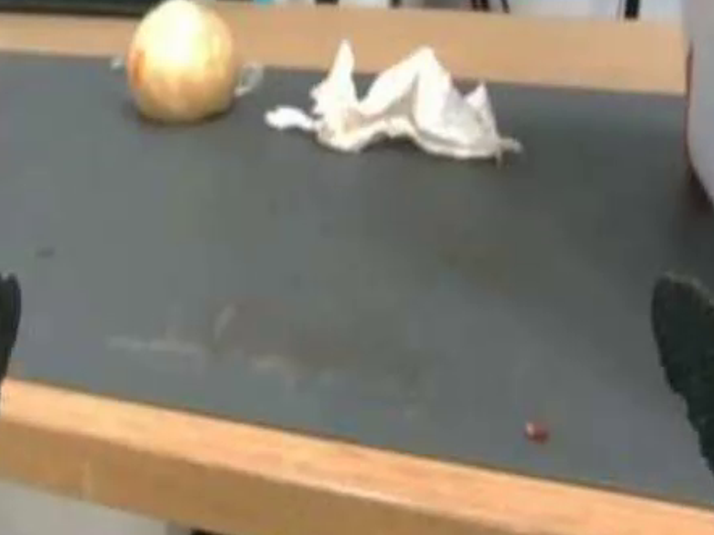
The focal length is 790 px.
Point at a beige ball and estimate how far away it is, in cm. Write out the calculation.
Location: (183, 65)
Endpoints: (126, 59), (236, 59)
Apparent size = 236 - 126 = 110 px
Physical size ≈ 7.3 cm
Depth = focal length · physical size / apparent size = 790 · 7.3 / 110 = 52.4 cm
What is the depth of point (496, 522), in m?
0.250
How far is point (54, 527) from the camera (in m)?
1.319
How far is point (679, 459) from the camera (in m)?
0.267
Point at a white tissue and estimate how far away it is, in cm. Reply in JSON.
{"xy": [414, 105], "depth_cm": 48.6}
